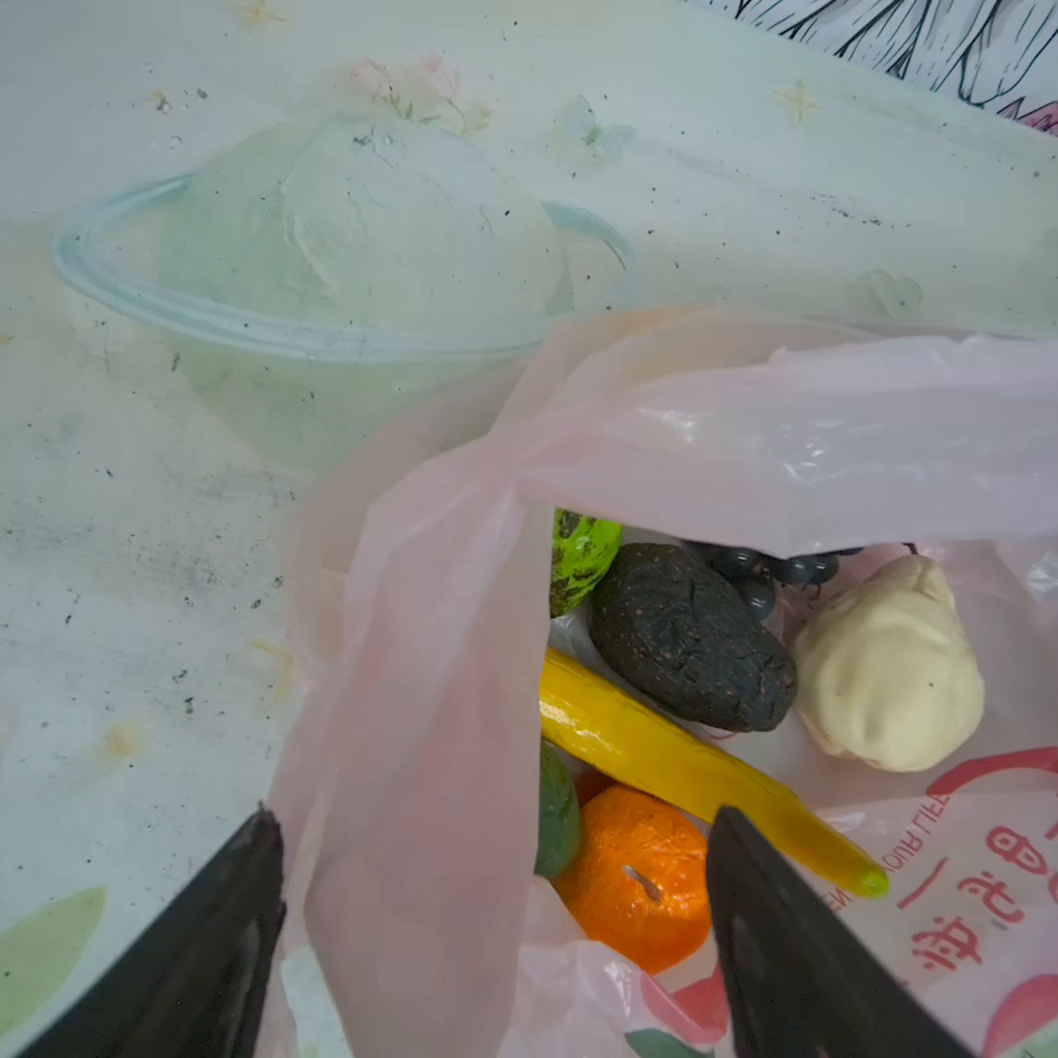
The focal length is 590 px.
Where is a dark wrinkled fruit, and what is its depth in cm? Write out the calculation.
Pixel: (674, 633)
Opposite edges: (605, 577), (785, 712)
Span in the image = sqrt((785 - 605)^2 + (712 - 577)^2) = 225 px
Actual span: about 8.0 cm
Distance = focal length * actual span / span in the image = 590 * 8.0 / 225 = 21.0 cm
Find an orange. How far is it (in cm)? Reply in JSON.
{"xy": [634, 883], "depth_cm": 19.1}
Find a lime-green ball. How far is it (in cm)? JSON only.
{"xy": [586, 538], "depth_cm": 20.6}
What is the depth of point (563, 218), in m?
0.320
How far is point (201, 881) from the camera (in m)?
0.074
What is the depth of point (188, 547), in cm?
24.1
